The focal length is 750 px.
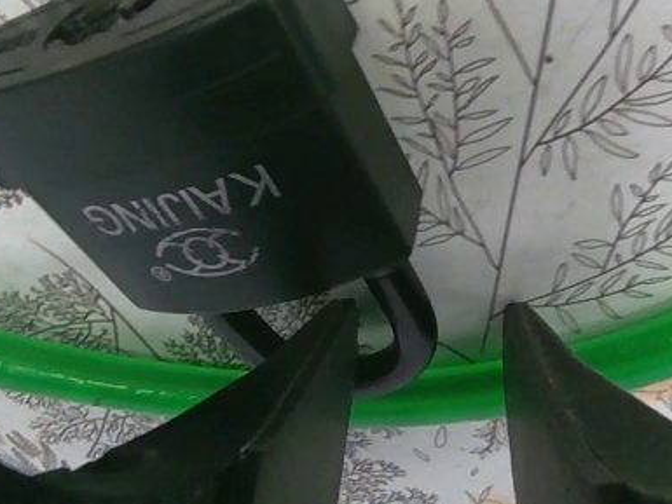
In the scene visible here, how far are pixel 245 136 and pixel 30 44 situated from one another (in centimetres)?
3.5

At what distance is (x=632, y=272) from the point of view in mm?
133

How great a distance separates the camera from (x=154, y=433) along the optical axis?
8.5cm

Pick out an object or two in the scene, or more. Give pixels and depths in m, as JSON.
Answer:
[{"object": "black padlock", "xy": [178, 149], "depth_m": 0.102}]

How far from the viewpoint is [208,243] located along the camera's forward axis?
0.11 m

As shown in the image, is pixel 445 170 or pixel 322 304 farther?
pixel 322 304

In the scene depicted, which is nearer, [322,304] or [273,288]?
[273,288]

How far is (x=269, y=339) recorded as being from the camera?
6.02 inches

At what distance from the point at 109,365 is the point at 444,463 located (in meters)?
0.08

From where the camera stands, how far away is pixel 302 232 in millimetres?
111

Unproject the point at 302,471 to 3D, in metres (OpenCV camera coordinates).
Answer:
(-0.004, 0.026, 0.092)

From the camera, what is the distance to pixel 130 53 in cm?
9.3

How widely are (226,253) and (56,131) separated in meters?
0.03

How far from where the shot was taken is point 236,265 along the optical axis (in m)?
0.12

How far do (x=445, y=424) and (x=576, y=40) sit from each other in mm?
101

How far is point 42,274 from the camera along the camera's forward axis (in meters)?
0.17

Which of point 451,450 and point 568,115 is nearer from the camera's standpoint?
point 568,115

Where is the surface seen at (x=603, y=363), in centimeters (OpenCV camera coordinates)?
(5.2, 2.2, 14.1)
